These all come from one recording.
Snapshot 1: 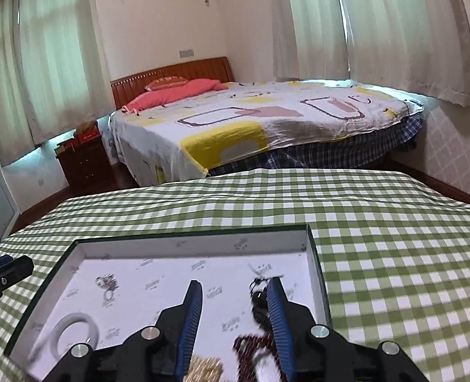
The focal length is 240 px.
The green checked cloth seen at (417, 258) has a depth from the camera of 218 mm.
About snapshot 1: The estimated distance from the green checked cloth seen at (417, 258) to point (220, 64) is 2899 mm.
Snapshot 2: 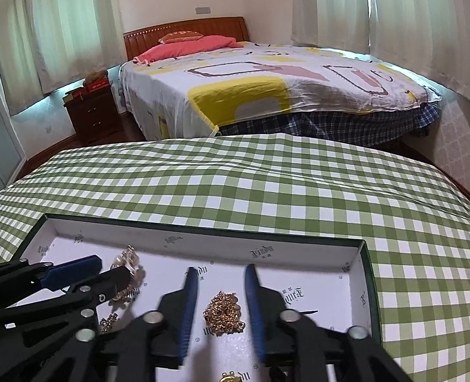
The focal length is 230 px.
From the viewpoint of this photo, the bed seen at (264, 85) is 432 mm away.
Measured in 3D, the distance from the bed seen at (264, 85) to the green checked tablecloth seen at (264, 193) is 298 mm.
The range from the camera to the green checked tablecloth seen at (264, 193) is 234 mm.
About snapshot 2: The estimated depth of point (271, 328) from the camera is 70 mm.
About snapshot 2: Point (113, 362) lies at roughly 52 mm from the camera.
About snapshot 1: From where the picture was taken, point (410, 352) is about 128 mm away.
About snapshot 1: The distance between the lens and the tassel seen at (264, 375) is 140 mm.
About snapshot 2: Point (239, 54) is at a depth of 1082 mm.
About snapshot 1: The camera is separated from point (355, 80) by 1413 mm.
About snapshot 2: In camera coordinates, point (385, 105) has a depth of 643 mm.
